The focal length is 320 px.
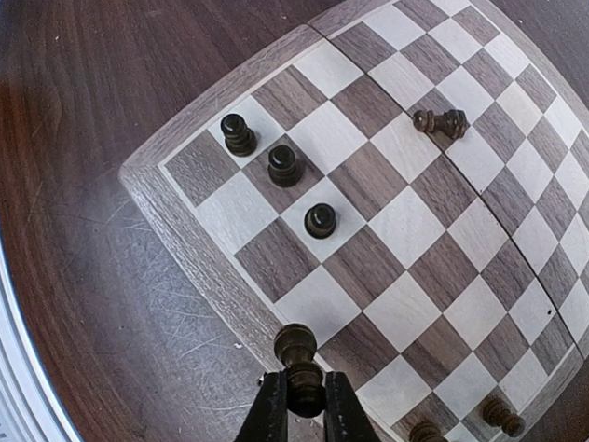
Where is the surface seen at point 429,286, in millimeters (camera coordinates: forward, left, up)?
(147, -67, -33)

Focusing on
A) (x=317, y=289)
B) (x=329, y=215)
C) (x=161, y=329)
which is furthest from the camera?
(x=161, y=329)

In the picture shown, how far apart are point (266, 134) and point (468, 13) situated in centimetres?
17.5

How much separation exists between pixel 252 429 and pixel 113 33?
0.284 meters

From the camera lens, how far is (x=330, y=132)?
0.158 meters

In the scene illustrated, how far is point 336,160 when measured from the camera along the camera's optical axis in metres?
0.156

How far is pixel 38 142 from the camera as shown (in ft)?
0.623

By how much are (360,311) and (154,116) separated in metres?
0.174

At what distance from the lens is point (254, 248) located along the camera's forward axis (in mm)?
152

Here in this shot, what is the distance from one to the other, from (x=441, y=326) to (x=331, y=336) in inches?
2.25

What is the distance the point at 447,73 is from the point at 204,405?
0.249 meters

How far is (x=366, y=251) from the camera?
5.90 inches

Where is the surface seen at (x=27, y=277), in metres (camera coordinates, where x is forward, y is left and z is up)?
(0.176, 0.200, -0.043)

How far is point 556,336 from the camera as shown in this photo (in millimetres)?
139

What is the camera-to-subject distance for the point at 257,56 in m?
0.164

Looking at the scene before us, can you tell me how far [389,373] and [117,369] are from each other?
165 millimetres

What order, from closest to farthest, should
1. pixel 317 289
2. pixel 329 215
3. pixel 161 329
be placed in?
pixel 329 215 → pixel 317 289 → pixel 161 329

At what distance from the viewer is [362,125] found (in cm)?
15.8

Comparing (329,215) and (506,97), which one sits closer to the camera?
(329,215)

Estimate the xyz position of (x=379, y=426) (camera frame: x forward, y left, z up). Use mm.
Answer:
(138, -44, -108)

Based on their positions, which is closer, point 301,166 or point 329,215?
point 329,215

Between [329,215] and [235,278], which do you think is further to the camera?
[235,278]

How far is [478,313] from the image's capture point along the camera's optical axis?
0.471 ft
